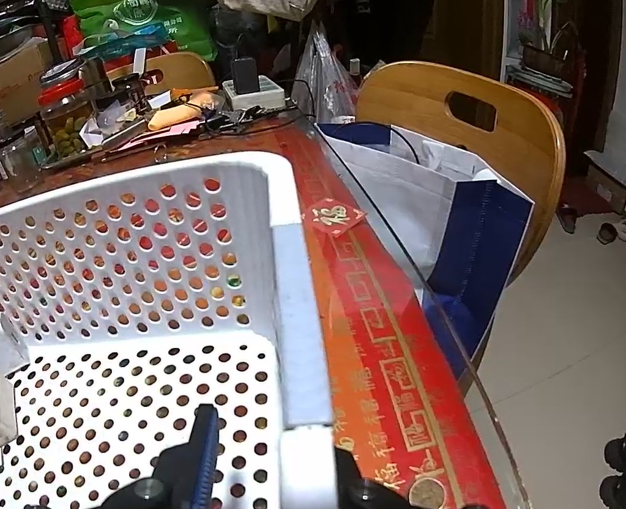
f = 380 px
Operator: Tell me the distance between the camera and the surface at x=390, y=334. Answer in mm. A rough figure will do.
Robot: Around 248 mm
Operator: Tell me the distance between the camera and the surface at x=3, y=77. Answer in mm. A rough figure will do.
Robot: Around 697 mm
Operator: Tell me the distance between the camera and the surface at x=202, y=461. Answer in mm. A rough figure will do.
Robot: Around 80 mm
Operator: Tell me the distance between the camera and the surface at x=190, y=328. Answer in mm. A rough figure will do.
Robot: Around 224 mm
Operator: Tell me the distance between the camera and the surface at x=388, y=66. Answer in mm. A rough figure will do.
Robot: Around 593 mm
